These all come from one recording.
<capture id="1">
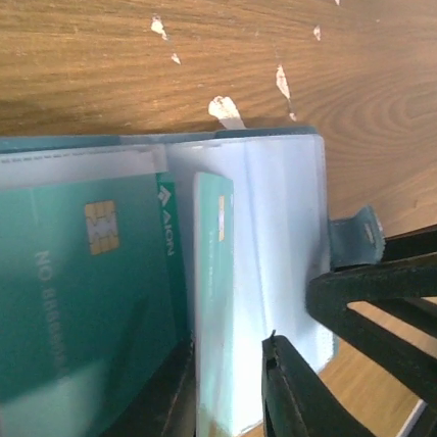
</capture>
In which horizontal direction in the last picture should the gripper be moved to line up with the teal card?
left
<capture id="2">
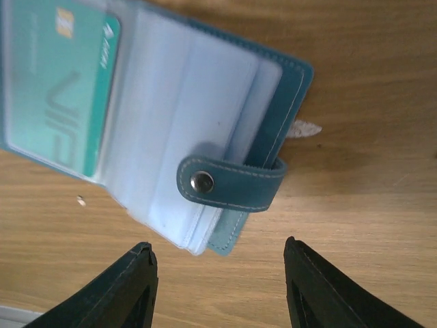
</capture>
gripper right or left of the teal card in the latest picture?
right
